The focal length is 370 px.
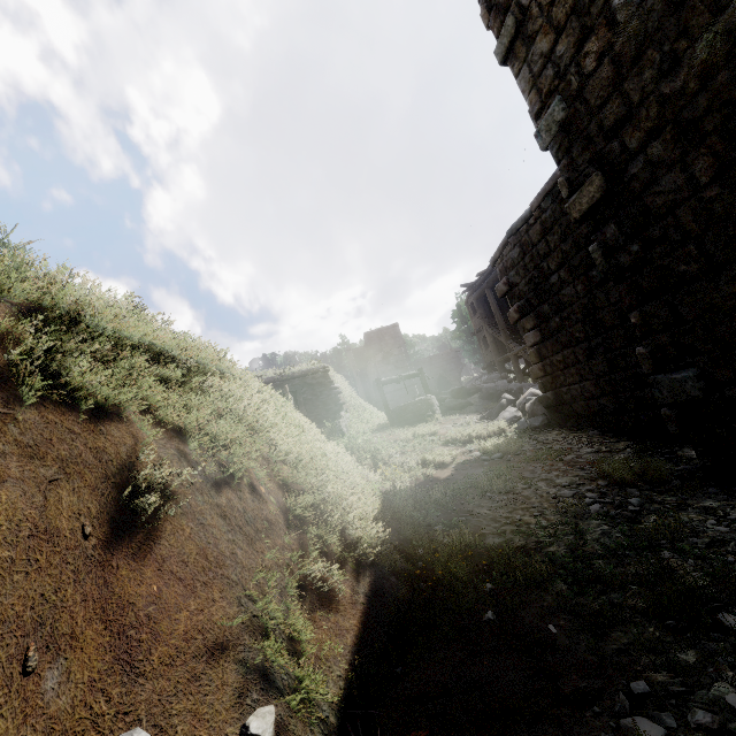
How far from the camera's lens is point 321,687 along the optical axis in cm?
203

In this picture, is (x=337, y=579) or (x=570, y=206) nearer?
(x=337, y=579)

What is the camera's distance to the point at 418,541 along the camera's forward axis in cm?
424

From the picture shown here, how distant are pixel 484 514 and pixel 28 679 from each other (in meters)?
4.60

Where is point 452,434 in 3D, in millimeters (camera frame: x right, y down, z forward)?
(2130, 1666, 9273)

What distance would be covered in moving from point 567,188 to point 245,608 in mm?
6490

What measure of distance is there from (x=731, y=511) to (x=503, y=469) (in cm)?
280

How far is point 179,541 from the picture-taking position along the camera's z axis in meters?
2.02

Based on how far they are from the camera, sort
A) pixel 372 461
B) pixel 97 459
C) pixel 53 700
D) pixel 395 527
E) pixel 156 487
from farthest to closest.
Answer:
pixel 372 461, pixel 395 527, pixel 156 487, pixel 97 459, pixel 53 700

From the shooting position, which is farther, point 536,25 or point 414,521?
point 536,25

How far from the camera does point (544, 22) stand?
16.9ft

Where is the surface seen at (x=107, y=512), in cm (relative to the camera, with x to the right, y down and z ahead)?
(-127, 70, 179)

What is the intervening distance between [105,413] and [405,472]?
573cm

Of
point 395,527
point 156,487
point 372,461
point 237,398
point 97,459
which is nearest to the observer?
point 97,459

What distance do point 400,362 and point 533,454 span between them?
1008 inches

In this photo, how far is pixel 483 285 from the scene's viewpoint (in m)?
25.3

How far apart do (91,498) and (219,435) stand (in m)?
1.25

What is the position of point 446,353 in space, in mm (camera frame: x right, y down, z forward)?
(8971, -1637, 41906)

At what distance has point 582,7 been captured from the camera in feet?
14.9

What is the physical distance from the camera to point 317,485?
360 cm

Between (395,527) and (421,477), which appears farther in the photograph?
(421,477)

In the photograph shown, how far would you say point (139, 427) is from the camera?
229cm

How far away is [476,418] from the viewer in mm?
12500
